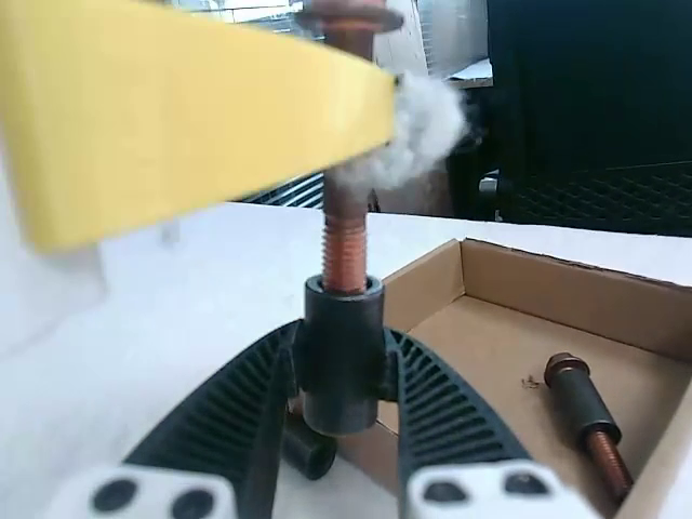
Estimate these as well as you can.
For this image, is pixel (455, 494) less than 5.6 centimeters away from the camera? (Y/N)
N.
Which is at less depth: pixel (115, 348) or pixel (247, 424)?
Pixel (247, 424).
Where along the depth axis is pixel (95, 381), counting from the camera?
Approx. 30.3 centimeters.
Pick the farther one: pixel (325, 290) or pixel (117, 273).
Pixel (117, 273).
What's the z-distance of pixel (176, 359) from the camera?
Approx. 31.3 centimeters.
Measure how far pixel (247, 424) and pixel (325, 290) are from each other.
Approx. 3.3 centimeters.
